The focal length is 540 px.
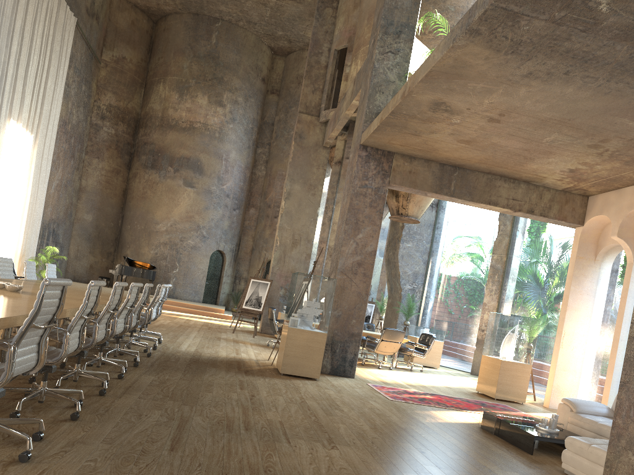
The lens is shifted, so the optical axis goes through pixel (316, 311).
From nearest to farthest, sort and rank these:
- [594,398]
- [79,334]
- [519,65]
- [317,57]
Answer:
[79,334] → [519,65] → [317,57] → [594,398]

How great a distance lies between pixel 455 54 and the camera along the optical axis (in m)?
5.48

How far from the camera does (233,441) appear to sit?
4.11 m

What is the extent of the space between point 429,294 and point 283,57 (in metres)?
13.8

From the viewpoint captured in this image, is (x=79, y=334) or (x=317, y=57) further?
(x=317, y=57)

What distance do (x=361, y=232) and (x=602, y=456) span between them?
5.46 metres

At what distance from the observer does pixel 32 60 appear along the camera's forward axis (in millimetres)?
14522

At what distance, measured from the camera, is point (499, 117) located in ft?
22.5

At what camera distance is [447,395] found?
29.5 ft

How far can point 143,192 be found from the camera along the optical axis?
21.8 m

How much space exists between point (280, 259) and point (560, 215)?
819 cm

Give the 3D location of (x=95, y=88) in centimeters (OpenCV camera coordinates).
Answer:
(-853, -855, 2090)

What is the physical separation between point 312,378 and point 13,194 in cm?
1123

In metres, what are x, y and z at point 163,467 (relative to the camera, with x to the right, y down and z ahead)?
(-0.92, 0.95, 3.28)

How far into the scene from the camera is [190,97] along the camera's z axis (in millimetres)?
21462

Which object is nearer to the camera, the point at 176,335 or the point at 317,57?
the point at 176,335

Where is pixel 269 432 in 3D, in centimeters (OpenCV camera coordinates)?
(-40, 102, 459)

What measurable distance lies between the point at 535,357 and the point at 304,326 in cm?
1421

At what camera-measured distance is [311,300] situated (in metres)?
55.0

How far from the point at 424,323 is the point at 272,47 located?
1535 cm

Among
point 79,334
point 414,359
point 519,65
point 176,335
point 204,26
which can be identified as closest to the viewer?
point 79,334

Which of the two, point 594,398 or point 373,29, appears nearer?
point 373,29

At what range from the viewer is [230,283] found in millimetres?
23484
